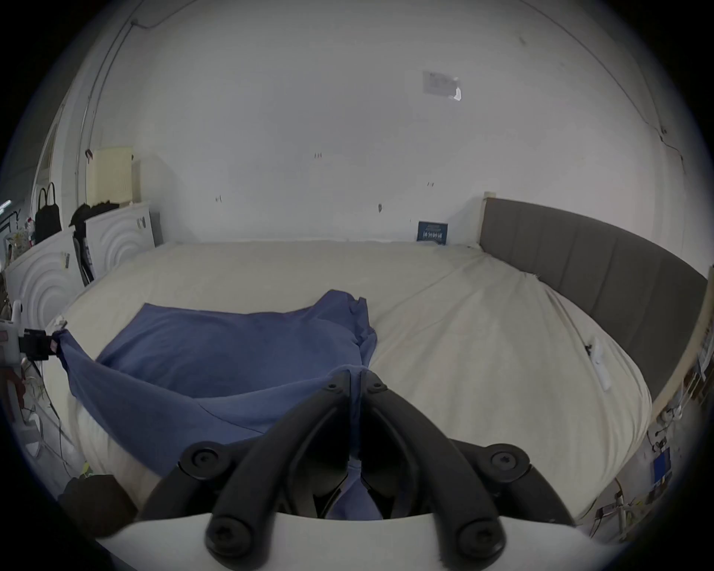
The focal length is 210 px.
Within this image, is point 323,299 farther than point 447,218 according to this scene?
No

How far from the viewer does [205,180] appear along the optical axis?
100.1cm

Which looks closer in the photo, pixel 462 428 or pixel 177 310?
pixel 462 428

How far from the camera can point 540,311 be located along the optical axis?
0.419m

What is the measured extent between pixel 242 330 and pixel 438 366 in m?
0.349

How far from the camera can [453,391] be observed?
0.268 metres

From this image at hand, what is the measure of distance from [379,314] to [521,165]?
136.8 centimetres

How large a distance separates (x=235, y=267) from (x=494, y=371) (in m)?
0.788

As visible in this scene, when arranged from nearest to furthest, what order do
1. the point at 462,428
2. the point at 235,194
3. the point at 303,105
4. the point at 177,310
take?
the point at 462,428 → the point at 177,310 → the point at 303,105 → the point at 235,194

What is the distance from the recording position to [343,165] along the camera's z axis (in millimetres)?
997

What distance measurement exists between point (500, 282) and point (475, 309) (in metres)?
0.231

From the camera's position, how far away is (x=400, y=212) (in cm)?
109.9

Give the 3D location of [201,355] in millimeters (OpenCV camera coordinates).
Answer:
(-257, 115, 277)

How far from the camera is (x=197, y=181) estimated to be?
100.0 cm

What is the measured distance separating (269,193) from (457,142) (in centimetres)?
109.6

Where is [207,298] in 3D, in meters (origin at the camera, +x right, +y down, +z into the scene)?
(-0.394, 0.032, 0.468)

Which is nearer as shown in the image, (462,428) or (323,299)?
(462,428)

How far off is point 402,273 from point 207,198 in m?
1.275

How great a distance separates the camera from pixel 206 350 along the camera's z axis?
11.32 inches

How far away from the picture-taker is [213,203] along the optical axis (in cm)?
106.9

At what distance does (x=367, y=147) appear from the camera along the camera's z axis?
954 millimetres

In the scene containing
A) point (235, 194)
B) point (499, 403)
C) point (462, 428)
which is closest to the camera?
point (462, 428)

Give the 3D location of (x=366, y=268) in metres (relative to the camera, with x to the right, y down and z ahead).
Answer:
(0.031, -0.056, 0.689)
